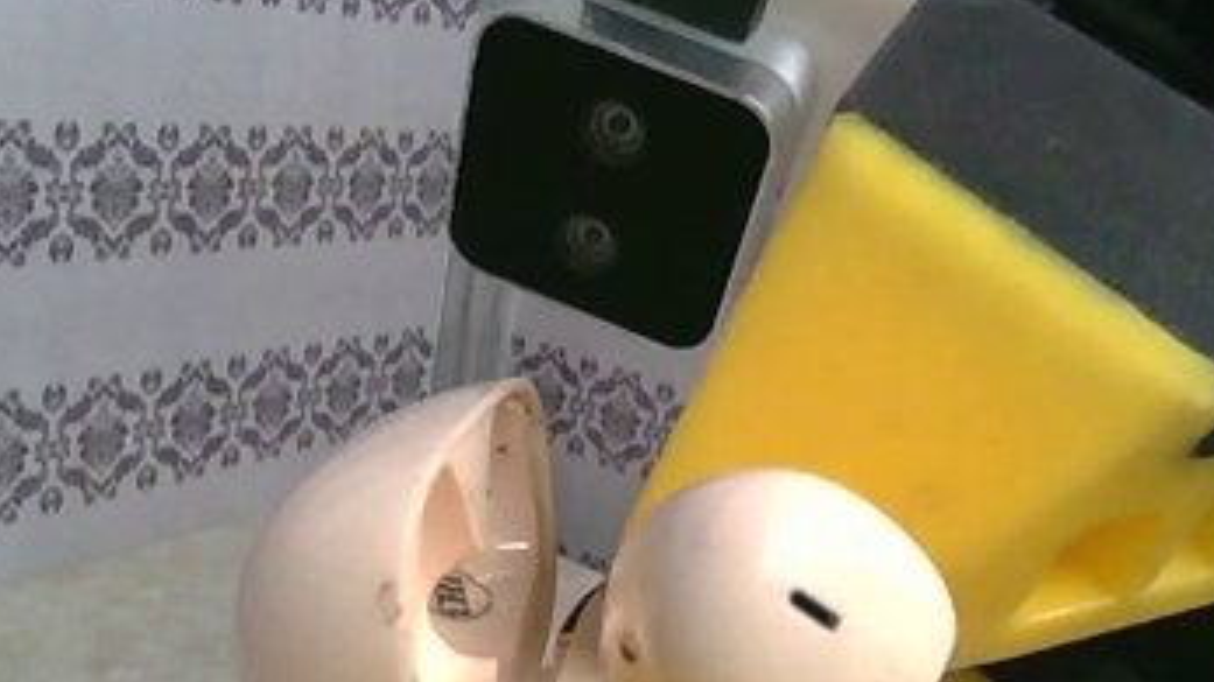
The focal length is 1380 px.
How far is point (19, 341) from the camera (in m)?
0.671
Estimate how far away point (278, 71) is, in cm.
76.3
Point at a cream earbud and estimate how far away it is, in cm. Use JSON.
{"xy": [781, 624], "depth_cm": 6.7}
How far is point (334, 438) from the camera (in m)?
0.884
